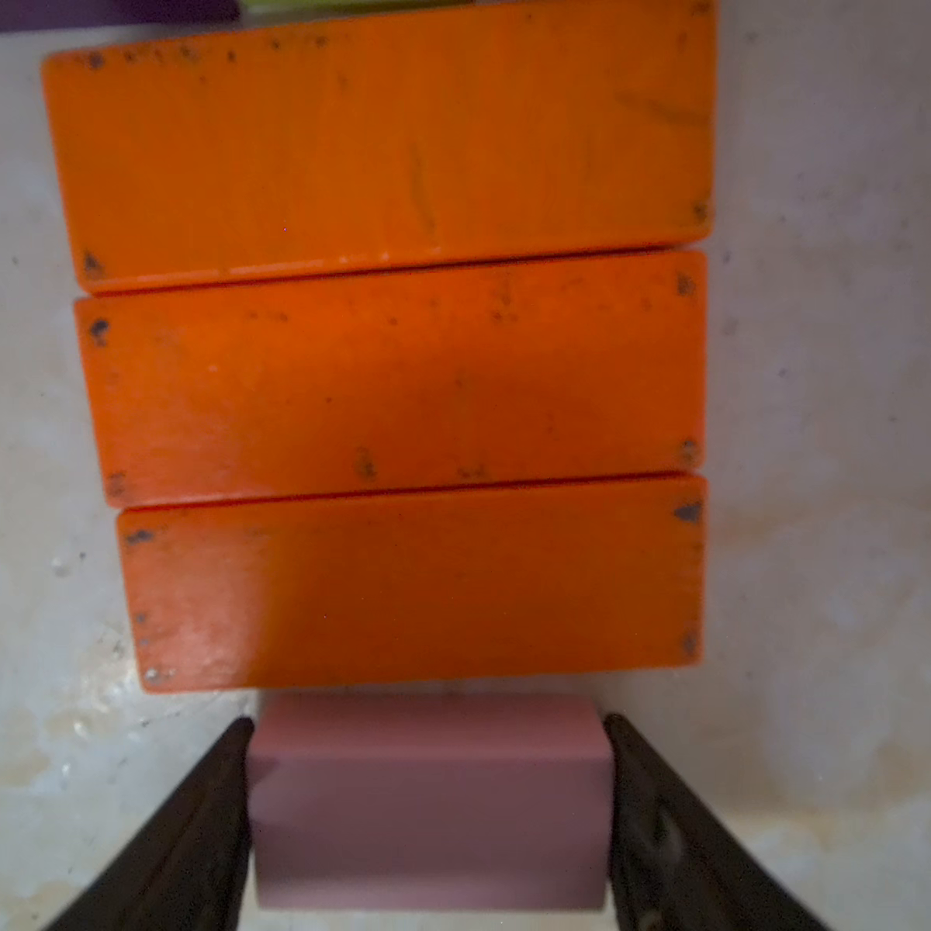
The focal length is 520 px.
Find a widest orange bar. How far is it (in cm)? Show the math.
Pixel: (465, 133)
Edges: (58, 168), (712, 113)
Size in pixels = sqrt((712 - 58)^2 + (168 - 113)^2) = 656 px
Physical size: about 9.0 cm
Depth = focal length * physical size / size in pixels = 520 * 9.0 / 656 = 7.1 cm
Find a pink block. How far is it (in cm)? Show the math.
Pixel: (424, 803)
Edges: (249, 802), (611, 802)
Size in pixels = 611 - 249 = 362 px
Physical size: about 5.8 cm
Depth = focal length * physical size / size in pixels = 520 * 5.8 / 362 = 8.3 cm
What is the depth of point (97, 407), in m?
0.077
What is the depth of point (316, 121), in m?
0.070
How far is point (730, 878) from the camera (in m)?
0.064
